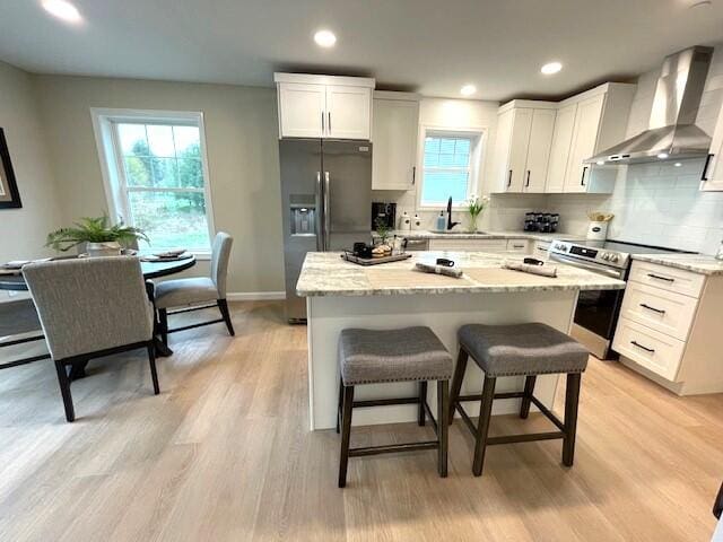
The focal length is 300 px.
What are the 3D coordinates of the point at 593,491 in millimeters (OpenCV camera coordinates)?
(1072, 1020, 1374)

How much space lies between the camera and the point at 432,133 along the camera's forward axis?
3.71 meters

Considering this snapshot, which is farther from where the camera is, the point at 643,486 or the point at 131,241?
the point at 131,241

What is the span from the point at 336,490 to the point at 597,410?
1.72 metres

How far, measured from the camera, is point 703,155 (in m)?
2.25

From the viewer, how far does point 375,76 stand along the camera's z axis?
291 cm

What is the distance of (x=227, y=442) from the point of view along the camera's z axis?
1.63m

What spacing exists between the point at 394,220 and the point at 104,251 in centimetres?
279

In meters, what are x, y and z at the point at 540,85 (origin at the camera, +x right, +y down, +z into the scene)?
(1.84, -1.91, 3.07)

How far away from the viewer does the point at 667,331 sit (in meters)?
2.06

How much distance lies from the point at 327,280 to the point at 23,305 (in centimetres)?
239

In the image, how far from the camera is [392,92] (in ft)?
10.5

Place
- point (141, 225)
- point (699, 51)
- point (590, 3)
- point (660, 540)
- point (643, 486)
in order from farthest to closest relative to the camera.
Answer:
point (141, 225), point (699, 51), point (590, 3), point (643, 486), point (660, 540)

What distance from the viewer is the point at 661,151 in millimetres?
2232

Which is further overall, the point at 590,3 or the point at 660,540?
the point at 590,3

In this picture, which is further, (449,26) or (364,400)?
(449,26)

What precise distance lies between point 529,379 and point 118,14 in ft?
11.5

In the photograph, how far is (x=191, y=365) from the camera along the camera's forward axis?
92.6 inches

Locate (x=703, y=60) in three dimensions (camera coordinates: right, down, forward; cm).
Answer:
(261, -161, 227)

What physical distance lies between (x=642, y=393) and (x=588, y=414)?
1.93ft

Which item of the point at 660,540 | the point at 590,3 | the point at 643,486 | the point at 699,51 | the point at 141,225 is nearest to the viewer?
the point at 660,540

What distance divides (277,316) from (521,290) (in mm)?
2585

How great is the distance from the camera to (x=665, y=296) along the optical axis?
206cm
